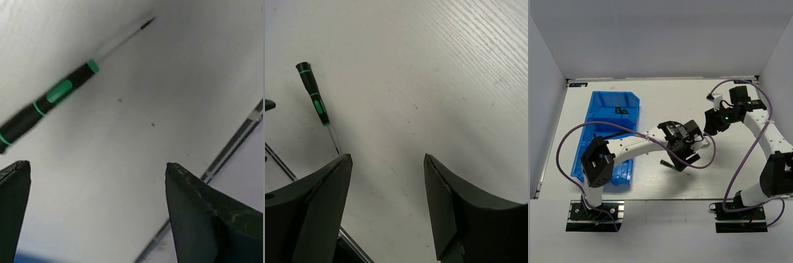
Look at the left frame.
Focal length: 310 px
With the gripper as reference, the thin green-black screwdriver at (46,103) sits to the left.
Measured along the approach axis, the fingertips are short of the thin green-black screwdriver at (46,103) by 70 mm.
